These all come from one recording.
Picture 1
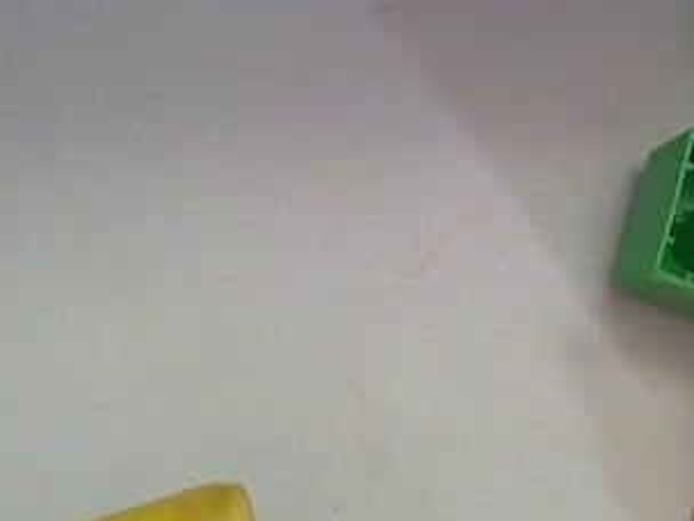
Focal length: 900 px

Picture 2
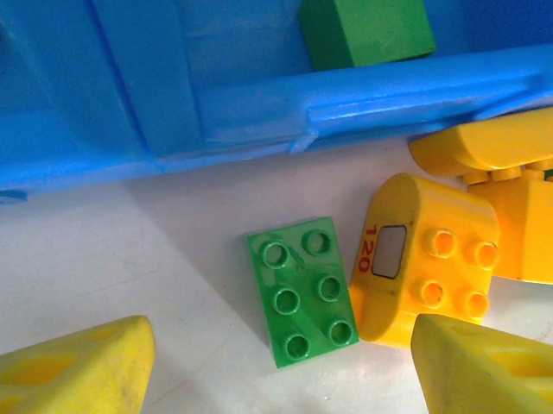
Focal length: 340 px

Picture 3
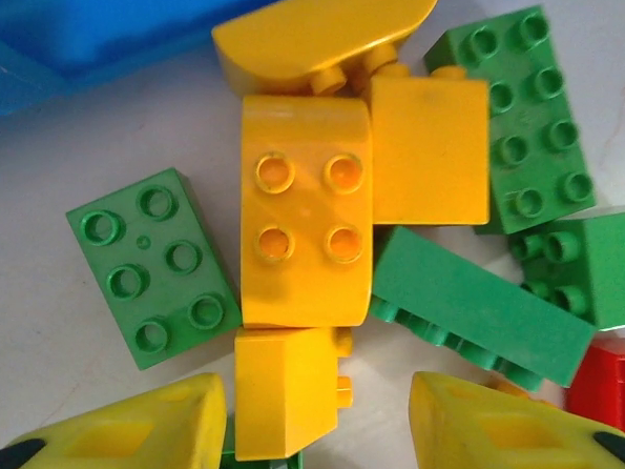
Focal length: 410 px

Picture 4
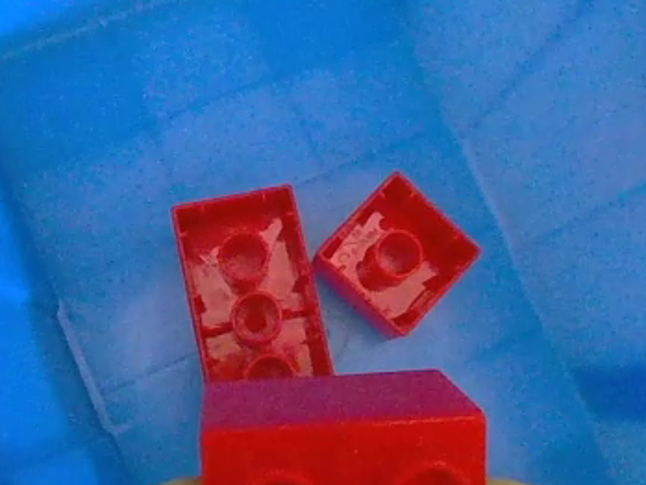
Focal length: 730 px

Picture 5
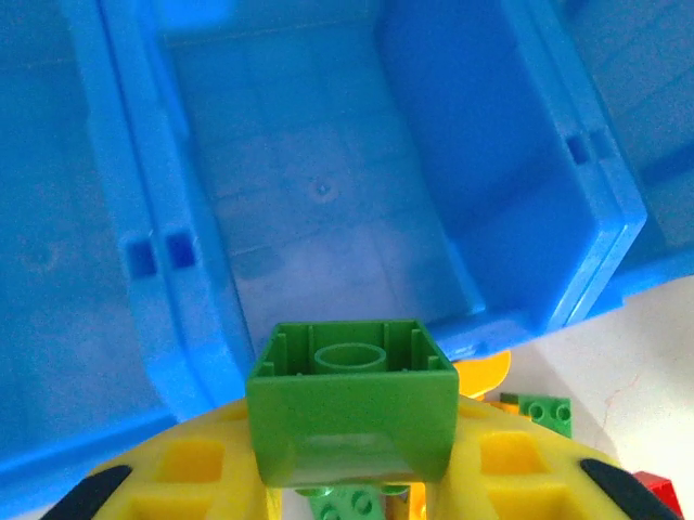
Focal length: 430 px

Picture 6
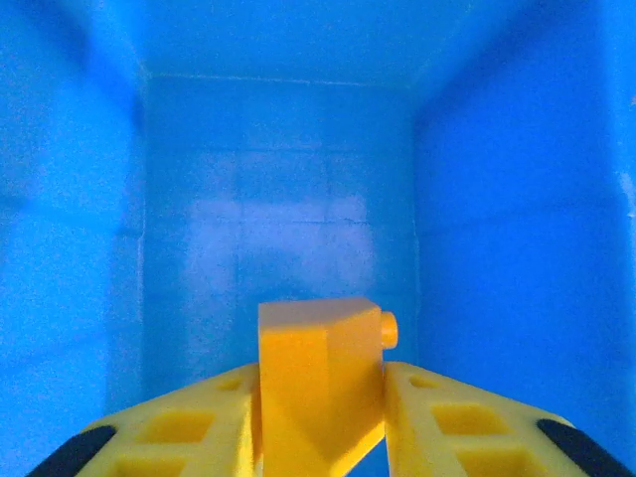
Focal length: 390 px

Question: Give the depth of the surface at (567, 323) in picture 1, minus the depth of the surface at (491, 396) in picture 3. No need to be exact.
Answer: 4 in

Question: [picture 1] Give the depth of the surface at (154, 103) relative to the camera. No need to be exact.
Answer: 7 in

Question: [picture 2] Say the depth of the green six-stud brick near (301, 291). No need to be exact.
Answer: 5 in

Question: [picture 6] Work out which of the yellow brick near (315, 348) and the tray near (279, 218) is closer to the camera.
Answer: the yellow brick

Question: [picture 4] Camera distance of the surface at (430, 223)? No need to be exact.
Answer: 8 in

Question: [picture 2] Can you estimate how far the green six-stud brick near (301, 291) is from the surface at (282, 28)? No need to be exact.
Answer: 4 in

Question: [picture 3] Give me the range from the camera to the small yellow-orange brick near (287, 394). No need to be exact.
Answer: 4 in

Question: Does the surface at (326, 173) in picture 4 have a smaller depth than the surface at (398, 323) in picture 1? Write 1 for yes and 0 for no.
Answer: 0

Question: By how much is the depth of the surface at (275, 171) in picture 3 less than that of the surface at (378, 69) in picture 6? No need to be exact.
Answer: 3 in

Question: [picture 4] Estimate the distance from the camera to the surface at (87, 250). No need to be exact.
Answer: 8 in

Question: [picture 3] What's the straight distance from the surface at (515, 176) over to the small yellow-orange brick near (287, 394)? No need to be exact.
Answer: 4 in

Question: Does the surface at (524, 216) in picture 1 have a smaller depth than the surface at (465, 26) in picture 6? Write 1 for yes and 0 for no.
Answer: 0

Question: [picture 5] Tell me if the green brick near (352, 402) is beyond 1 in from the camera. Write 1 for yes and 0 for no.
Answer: 1

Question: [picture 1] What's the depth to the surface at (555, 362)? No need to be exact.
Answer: 7 in

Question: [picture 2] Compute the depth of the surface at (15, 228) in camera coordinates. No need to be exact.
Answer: 5 in

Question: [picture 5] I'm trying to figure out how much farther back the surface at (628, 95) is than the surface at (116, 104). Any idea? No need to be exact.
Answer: 6 in

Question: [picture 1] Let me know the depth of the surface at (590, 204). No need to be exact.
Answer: 8 in

